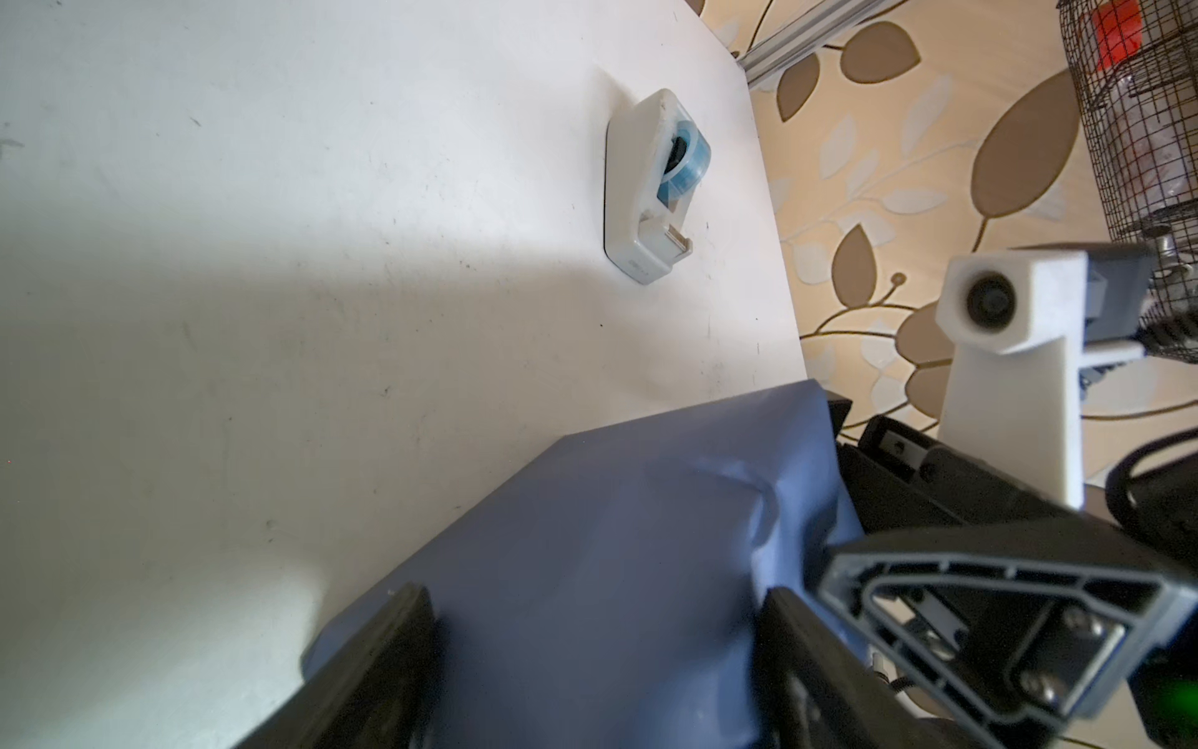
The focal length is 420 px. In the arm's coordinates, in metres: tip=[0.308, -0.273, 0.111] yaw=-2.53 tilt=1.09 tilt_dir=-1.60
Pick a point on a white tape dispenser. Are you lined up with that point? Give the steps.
White tape dispenser: at (659, 151)
Where the gripper would land if lowered straight down: (598, 609)
Offset right in the image ≈ 0.114 m
Offset up in the image ≈ 0.236 m
Image right, in the arm's axes = (cos(yaw), sin(yaw)) = (cos(-2.53), sin(-2.53)) = (-0.819, -0.574)
Image up, in the arm's axes = (-sin(yaw), cos(yaw)) = (0.574, -0.819)
Move = offset right · image right + offset up · image up = 0.114 · (-0.819, -0.574) + 0.236 · (0.574, -0.819) = (0.042, -0.259) m
Goal = tip + move = (0.308, -0.273) + (0.042, -0.259) = (0.350, -0.532) m
Distance to move = √(0.042² + (-0.259)²) = 0.262 m
Lined up (within 0.02 m)? 0.262 ≥ 0.02, so no
